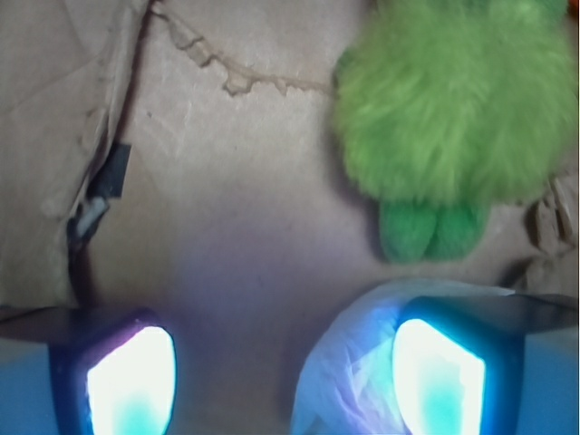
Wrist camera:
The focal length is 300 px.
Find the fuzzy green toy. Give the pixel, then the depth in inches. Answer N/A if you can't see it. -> (453, 109), 2.0in
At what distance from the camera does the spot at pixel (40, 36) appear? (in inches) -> Around 2.6in
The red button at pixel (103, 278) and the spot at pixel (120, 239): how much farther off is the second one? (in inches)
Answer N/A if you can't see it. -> N/A
